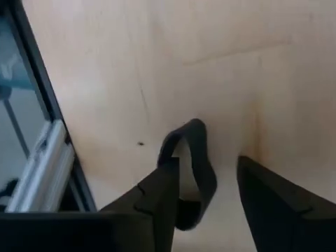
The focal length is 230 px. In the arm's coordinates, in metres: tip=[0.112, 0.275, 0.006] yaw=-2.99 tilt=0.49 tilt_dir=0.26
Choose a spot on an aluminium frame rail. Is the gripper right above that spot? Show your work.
Aluminium frame rail: at (44, 168)
Spot straight below the gripper: (209, 163)
Gap right in the image ≈ -0.103 m
Gap up in the image ≈ -0.022 m
Image right, in the arm's axes = (cos(yaw), sin(yaw)) = (cos(-2.99), sin(-2.99)) = (-0.989, -0.151)
Image up, in the arm's axes = (-sin(yaw), cos(yaw)) = (0.151, -0.989)
Move = gap right * image right + gap up * image up = -0.103 * (-0.989, -0.151) + (-0.022) * (0.151, -0.989) = (0.099, 0.037) m
New position = tip + move = (0.112, 0.275) + (0.099, 0.037) = (0.211, 0.312) m
Length of the move = sqrt(0.099^2 + 0.037^2) = 0.106 m
Lined up (within 0.02 m)? 0.106 >= 0.02, so no
